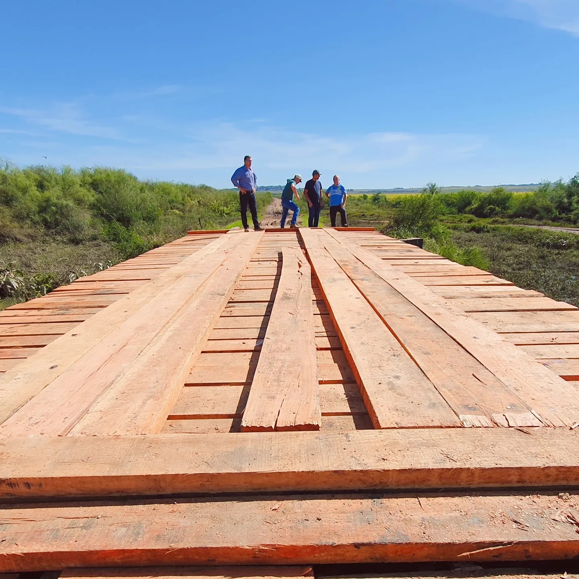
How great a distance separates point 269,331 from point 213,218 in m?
25.0

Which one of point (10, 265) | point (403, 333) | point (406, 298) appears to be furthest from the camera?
point (10, 265)

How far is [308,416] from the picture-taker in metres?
1.16

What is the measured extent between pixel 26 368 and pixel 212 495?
103 centimetres

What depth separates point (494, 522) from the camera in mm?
880

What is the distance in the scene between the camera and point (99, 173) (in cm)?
2480

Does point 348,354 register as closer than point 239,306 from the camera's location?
Yes

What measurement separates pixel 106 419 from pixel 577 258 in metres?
19.0

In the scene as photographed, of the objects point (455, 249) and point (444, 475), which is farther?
point (455, 249)

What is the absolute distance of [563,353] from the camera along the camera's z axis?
1634 millimetres

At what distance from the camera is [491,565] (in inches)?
34.4

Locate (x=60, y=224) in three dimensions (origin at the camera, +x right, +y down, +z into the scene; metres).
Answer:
(-11.16, -3.15, 18.52)

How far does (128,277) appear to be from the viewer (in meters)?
3.22

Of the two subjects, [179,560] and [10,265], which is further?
[10,265]

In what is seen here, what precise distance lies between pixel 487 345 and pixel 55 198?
21.8m

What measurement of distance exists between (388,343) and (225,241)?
3.42 metres

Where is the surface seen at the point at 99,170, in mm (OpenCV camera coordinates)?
(-12693, -7948, 25328)

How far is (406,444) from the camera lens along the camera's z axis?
1.04 m

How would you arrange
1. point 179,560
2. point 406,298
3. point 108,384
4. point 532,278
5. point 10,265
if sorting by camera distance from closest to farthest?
1. point 179,560
2. point 108,384
3. point 406,298
4. point 10,265
5. point 532,278

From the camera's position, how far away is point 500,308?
7.22ft

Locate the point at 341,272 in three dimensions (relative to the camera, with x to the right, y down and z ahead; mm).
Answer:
(402, -128, 2910)

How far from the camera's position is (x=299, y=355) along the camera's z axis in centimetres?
154

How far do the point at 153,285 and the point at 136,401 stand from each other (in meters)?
1.52
